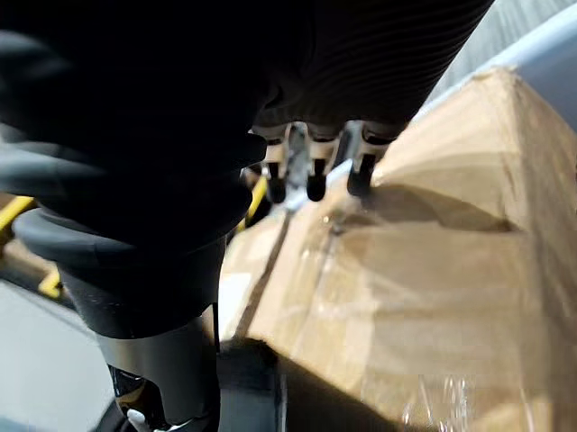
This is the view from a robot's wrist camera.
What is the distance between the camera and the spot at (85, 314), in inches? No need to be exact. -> Around 3 in.
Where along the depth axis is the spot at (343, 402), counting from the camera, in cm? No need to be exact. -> The camera is 10 cm from the spot at (343, 402).
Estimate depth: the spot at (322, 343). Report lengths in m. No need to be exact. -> 0.14 m.
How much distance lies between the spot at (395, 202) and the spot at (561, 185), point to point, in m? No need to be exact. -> Close to 0.07 m.
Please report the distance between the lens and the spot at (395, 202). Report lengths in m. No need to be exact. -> It's roughly 0.14 m from the lens.
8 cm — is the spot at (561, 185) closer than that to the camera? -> Nope.
